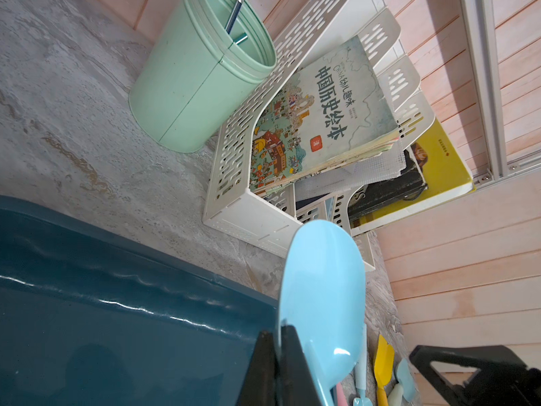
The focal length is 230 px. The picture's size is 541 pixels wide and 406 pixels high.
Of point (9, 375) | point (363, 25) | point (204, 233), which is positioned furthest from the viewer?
point (363, 25)

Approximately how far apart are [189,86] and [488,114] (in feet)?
1.876

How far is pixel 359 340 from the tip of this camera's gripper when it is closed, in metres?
0.066

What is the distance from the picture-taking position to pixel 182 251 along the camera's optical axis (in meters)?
0.257

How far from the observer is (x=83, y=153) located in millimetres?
228

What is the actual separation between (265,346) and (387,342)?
0.609 meters

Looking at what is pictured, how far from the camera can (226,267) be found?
0.950 feet

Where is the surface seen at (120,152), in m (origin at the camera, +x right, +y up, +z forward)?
(-0.163, 0.051, 0.253)

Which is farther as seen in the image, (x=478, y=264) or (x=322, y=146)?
(x=478, y=264)

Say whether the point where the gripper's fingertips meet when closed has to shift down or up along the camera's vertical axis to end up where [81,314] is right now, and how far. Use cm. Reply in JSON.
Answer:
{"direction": "down", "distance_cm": 2.7}

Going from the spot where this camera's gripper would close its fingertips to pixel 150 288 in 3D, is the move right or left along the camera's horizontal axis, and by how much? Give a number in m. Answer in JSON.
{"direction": "left", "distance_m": 0.103}

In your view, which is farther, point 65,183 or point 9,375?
point 65,183

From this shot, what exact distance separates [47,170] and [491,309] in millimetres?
888

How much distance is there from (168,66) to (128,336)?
0.236m

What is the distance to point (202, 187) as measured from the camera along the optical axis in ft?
1.029

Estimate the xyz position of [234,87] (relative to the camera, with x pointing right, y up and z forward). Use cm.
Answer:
(-3.7, 11.0, 23.7)

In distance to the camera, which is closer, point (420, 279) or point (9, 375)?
point (9, 375)

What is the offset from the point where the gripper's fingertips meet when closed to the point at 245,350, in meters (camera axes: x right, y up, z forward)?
(-0.032, -0.108, 0.168)

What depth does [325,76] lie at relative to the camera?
0.320 metres

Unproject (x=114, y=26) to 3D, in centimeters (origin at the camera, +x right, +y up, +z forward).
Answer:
(-20.8, 22.0, 31.5)

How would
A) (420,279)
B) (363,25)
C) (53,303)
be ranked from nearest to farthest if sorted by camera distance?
(53,303)
(363,25)
(420,279)

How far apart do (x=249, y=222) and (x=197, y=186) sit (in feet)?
0.282

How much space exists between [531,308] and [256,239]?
0.697 metres

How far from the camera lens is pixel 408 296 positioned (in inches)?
27.33

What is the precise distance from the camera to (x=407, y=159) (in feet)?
1.266

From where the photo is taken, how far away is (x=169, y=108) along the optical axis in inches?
10.09

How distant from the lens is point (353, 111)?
0.866ft
